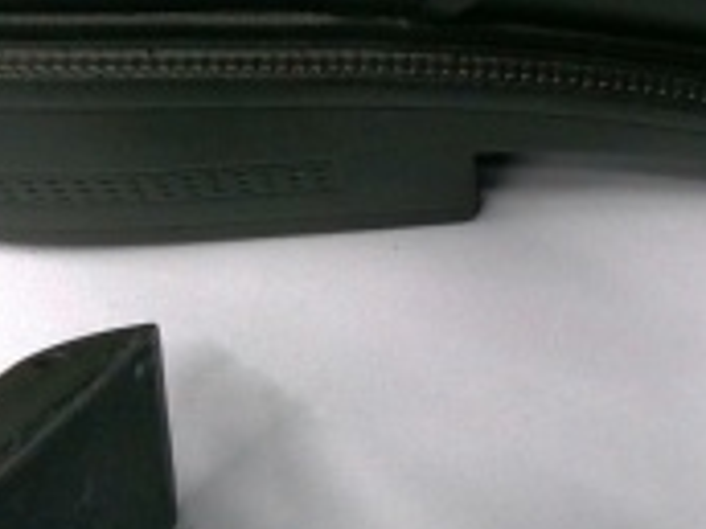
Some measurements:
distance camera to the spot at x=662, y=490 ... 11.8 cm.
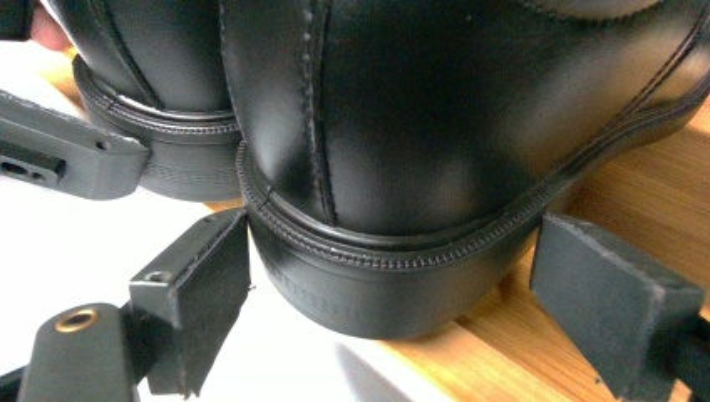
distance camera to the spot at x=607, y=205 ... 14.8 cm.
